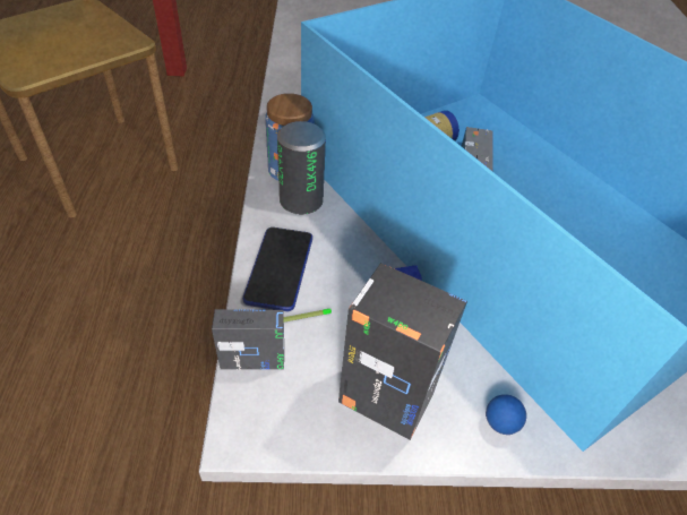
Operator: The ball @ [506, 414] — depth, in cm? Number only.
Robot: 57.7
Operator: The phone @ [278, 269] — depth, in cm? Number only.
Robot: 73.7
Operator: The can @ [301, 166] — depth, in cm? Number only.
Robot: 75.4
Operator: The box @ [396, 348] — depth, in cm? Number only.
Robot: 49.4
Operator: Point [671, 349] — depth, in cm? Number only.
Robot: 45.4
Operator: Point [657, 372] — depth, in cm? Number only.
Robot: 47.9
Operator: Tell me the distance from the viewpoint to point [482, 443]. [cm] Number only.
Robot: 59.6
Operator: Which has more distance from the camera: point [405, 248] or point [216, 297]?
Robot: point [216, 297]
